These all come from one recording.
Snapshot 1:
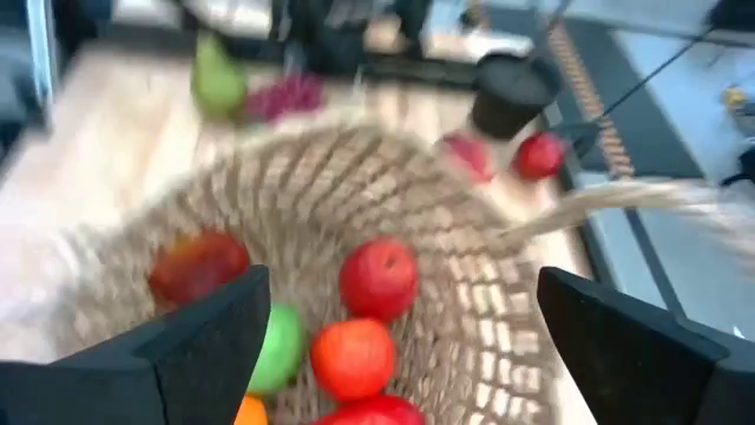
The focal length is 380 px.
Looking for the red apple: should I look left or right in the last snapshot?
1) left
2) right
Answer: 2) right
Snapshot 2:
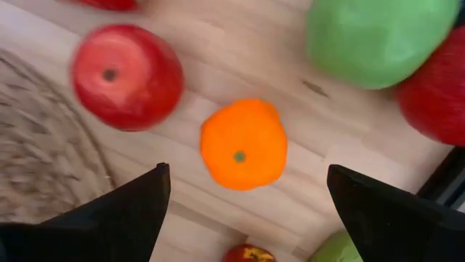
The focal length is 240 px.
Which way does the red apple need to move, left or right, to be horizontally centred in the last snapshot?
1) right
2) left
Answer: 1) right
